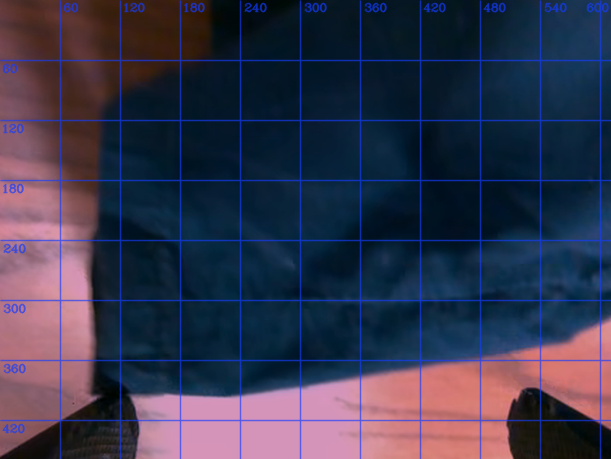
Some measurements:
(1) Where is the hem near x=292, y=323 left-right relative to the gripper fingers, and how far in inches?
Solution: 0.4 to the left
